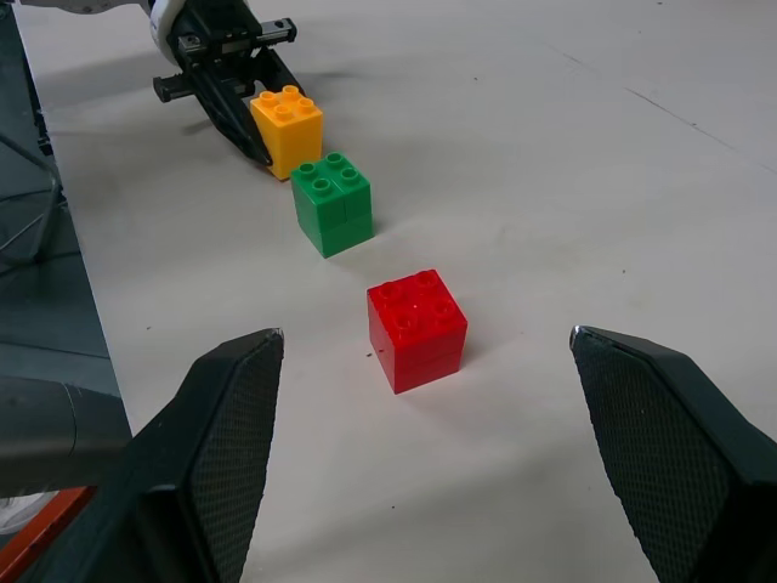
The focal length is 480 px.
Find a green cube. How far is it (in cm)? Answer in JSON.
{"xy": [333, 203], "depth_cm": 23.5}
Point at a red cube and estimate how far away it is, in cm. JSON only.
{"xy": [417, 318], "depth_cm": 18.6}
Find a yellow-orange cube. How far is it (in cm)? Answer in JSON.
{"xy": [289, 120], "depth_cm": 26.6}
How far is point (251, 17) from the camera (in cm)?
29.9
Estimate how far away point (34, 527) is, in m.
0.674
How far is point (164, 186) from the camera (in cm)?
29.5
